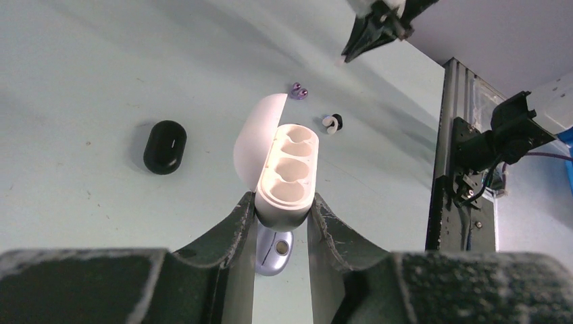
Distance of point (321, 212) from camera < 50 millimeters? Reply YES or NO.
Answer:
NO
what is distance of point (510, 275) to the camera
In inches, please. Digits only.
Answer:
1.3
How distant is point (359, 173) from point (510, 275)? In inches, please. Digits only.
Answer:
16.7
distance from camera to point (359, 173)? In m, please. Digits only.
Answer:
0.448
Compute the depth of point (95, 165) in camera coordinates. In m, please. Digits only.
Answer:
0.306
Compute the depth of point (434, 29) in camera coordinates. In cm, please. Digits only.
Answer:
68.9
